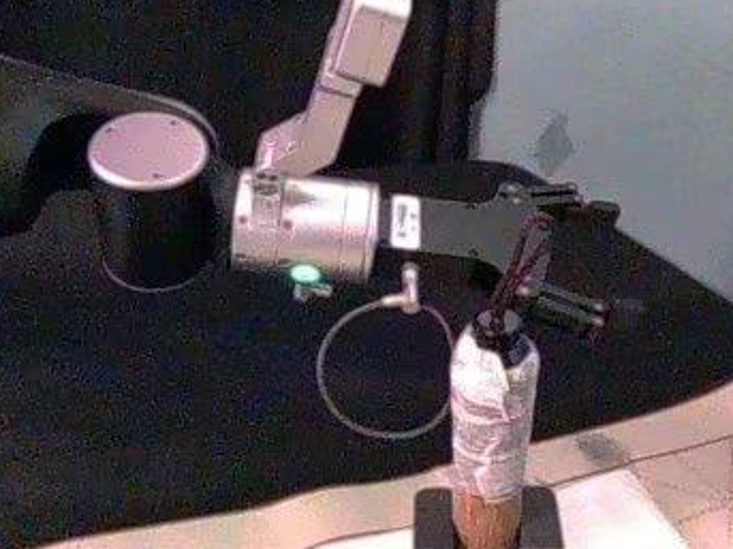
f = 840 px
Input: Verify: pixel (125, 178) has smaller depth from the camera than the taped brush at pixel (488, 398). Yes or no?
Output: no
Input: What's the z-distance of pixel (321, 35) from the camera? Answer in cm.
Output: about 99.8 cm
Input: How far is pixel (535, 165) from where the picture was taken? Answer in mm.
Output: about 978 mm
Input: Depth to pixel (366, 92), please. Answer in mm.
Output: about 1064 mm
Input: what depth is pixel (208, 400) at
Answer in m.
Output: about 0.547 m
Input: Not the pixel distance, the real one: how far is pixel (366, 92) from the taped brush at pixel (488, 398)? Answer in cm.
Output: about 96.7 cm
